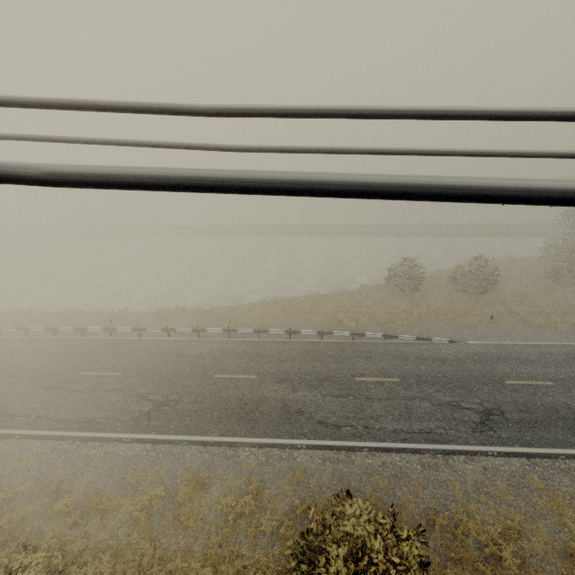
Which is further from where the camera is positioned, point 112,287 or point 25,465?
point 112,287

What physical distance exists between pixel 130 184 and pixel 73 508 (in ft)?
44.6

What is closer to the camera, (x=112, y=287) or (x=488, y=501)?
(x=488, y=501)

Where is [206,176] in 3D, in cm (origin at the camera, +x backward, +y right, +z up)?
(-95, -27, 37)

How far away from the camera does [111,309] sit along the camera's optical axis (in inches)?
881

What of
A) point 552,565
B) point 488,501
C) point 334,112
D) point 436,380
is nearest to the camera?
point 334,112

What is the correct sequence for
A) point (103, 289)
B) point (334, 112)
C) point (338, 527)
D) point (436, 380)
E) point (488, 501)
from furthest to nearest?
point (103, 289) → point (436, 380) → point (488, 501) → point (338, 527) → point (334, 112)

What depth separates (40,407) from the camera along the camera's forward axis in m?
13.7

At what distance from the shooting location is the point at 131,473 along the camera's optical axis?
10922 millimetres

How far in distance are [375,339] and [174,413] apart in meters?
12.3

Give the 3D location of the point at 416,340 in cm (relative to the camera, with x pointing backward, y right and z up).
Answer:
(-1770, 794, -324)

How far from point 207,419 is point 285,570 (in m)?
6.65

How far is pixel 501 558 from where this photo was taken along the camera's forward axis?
8.38 meters

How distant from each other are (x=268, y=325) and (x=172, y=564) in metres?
13.2

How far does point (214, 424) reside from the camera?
1260cm

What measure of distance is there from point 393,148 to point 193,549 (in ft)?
38.6

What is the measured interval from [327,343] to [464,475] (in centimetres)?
907

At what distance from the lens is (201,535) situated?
29.7ft

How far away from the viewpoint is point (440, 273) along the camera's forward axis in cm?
2822

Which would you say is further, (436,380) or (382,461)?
(436,380)
